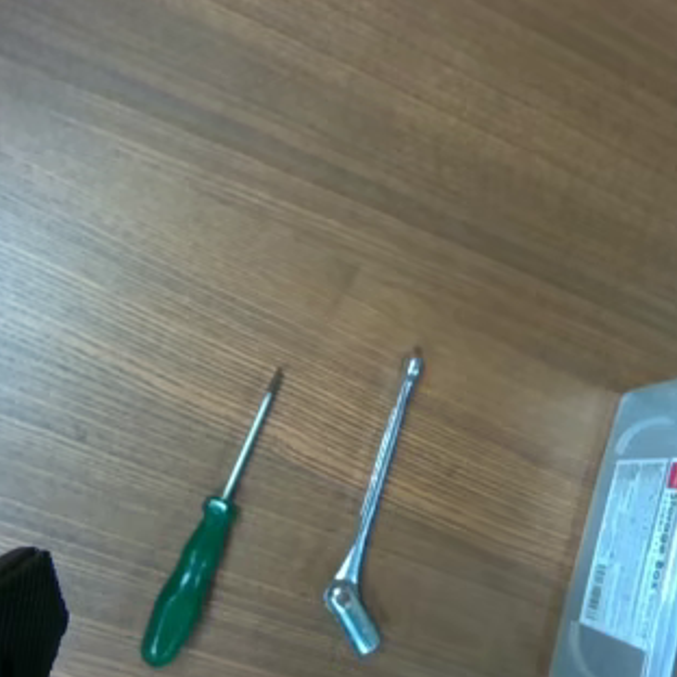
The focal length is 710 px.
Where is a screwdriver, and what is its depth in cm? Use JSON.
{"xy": [183, 595], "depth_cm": 30.6}
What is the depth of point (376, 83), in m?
0.380
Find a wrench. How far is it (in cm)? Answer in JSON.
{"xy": [341, 593], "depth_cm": 32.8}
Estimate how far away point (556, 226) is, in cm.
39.5
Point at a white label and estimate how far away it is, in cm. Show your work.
Pixel: (636, 526)
Edges: (612, 637), (653, 461)
Span in the image = sqrt((653 - 612)^2 + (637 - 461)^2) = 181 px
Real span ≈ 7.9 cm
Depth = focal length * real span / span in the image = 710 * 7.9 / 181 = 31.0 cm
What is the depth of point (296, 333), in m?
0.348
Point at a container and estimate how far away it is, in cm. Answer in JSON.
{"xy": [654, 567], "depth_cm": 28.8}
